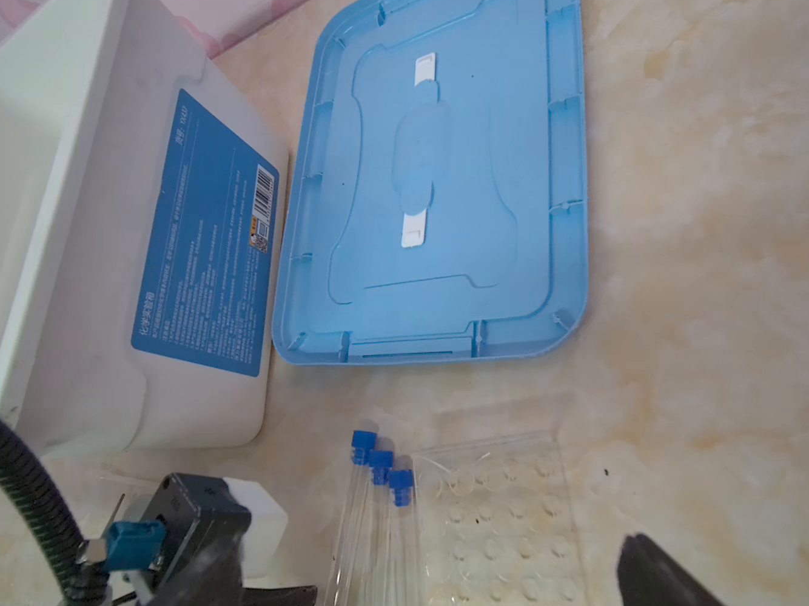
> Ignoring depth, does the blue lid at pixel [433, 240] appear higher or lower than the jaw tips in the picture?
In the picture, the blue lid at pixel [433, 240] appears higher than the jaw tips.
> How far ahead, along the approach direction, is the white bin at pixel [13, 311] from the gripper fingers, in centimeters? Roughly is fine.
Along the tool axis, the white bin at pixel [13, 311] sits beyond the tool tip by 11 centimeters.
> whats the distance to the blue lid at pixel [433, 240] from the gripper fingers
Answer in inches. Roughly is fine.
Measured at the fingertips, my distance to the blue lid at pixel [433, 240] is 9 inches.
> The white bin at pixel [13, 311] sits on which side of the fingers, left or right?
The lateral correction needed for the white bin at pixel [13, 311] is to the left.
